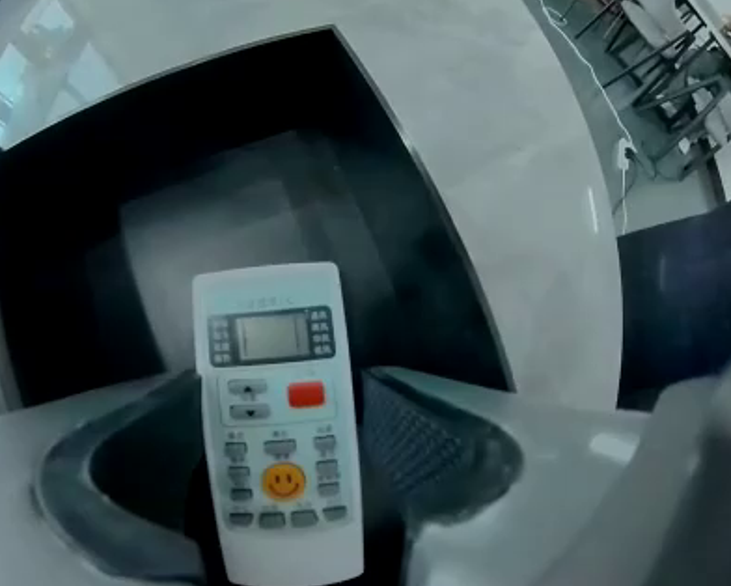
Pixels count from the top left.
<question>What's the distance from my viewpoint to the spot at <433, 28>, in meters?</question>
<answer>Close to 0.727 meters.</answer>
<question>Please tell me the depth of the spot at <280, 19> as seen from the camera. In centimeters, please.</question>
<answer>Maybe 58.3 centimeters.</answer>
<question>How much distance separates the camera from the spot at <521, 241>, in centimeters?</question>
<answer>71.9 centimeters, roughly.</answer>
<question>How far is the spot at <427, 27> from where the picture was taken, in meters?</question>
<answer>0.722 meters from the camera.</answer>
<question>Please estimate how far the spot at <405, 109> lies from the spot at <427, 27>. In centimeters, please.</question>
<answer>Best guess: 41.8 centimeters.</answer>
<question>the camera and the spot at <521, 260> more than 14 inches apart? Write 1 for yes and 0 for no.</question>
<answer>1</answer>
